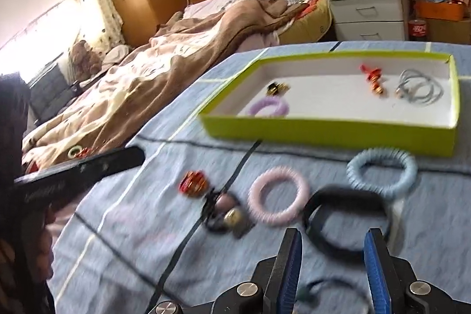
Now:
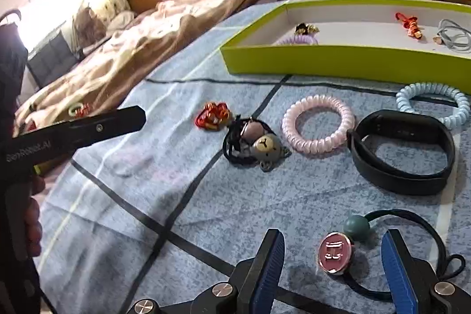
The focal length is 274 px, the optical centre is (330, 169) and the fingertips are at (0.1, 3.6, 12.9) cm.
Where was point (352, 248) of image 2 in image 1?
[298, 308]
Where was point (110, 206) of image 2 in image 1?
[112, 261]
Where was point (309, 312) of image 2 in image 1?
out of view
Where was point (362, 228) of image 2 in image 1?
[305, 293]
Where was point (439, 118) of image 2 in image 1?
[384, 188]
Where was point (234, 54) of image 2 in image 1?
[209, 122]
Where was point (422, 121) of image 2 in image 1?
[363, 196]
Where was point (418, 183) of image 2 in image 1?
[356, 253]
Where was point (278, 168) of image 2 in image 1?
[245, 237]
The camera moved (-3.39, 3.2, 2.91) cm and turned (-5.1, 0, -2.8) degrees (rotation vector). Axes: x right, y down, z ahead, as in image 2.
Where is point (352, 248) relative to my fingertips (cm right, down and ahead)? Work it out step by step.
In image 1: (298, 308)
Lens distortion: too large to triangulate
Depth ~ 12.1 cm
Right of the camera = (x - centre x) * depth / focal length = (352 - 330) * 12.1 / 274 = 1.0 cm
Down from the camera = (y - centre y) * depth / focal length = (248 - 169) * 12.1 / 274 = 3.5 cm
From the fingertips = (right, down, depth) - fingertips = (1.0, 3.5, 12.1) - (0.1, 3.6, 12.9) = (0.9, -0.1, -0.8) cm
Would the fingertips close on that exact spot? yes
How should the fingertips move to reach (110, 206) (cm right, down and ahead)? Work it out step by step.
In image 1: (112, 261)
Lens distortion: too large to triangulate
Depth ~ 17.2 cm
Right of the camera ~ -18.5 cm
Down from the camera ~ 3.1 cm
From the fingertips = (right, down, depth) - fingertips = (-18.5, 3.1, 17.2) - (0.1, 3.6, 12.9) = (-18.6, -0.5, 4.3) cm
Would the fingertips close on that exact spot? no
